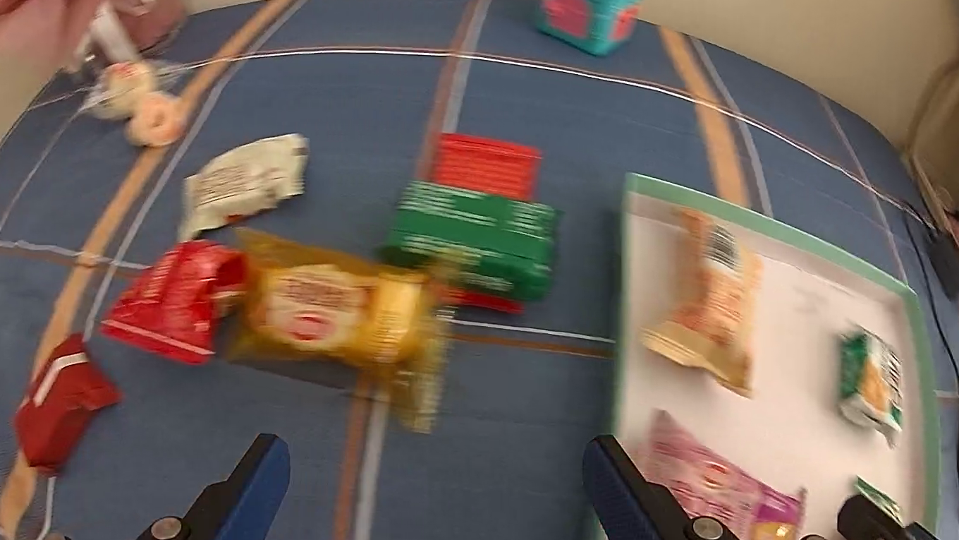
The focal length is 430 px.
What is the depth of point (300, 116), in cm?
27.4
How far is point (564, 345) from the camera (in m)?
0.20
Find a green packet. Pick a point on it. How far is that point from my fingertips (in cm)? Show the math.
Where the fingertips would meet: pixel (432, 438), depth: about 13.1 cm
Green packet: pixel (499, 236), depth: about 18.6 cm
Forward = object depth - fingertip depth = 18.6 - 13.1 = 5.5 cm
Right of the fingertips: about 2.9 cm
Down from the fingertips: about -7.4 cm
Distance = sqrt(forward^2 + right^2 + down^2) = sqrt(5.5^2 + 2.9^2 + (-7.4)^2) = 9.7 cm
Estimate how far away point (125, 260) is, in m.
0.23
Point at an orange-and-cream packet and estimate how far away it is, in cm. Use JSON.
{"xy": [707, 332], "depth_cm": 16.4}
